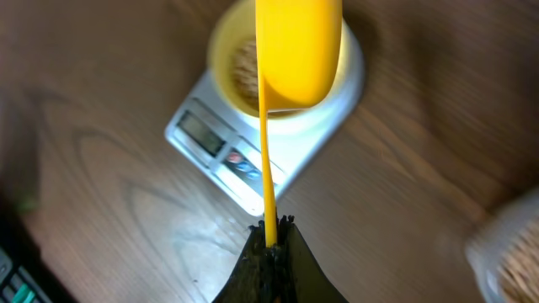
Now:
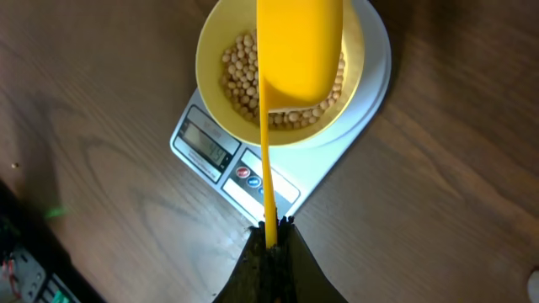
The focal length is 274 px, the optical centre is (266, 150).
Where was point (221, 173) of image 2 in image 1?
[214, 159]
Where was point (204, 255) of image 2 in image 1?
[189, 241]
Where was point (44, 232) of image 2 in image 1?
[13, 225]
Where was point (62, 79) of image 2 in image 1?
[62, 73]
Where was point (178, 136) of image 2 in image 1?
[175, 126]
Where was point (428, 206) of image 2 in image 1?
[390, 189]
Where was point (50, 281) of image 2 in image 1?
[15, 275]
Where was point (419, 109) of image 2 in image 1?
[382, 110]
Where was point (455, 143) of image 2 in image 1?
[409, 137]
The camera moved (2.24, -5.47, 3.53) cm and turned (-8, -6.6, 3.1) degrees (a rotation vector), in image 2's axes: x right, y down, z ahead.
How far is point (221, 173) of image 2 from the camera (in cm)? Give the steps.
Same point in image 1: (214, 159)
Lens distortion: small
Without the rotation = (214, 159) rotated by (8, 6.6, -3.1) degrees = (246, 123)
Shift in y = 123 − 173 = -50 px
Pixels from centre = 123 − 150 = -27 px
Depth = (focal length × move down − pixels from centre × move ahead) / shift = (274 × (-5.47) − (-27) × 3.53) / (-50) = (-1498.78 − (-95.31)) / (-50) = -1403.47 / (-50) = 28.1 cm
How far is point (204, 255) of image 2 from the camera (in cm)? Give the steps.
Same point in image 1: (189, 241)
Lens distortion: small
Without the rotation = (189, 241) rotated by (8, 6.6, -3.1) degrees = (228, 201)
Shift in y = 201 − 255 = -54 px
Pixels from centre = 201 − 150 = 51 px
Depth = (focal length × move down − pixels from centre × move ahead) / shift = (274 × (-5.47) − 51 × 3.53) / (-54) = (-1498.78 − 180.03) / (-54) = -1678.81 / (-54) = 31.1 cm
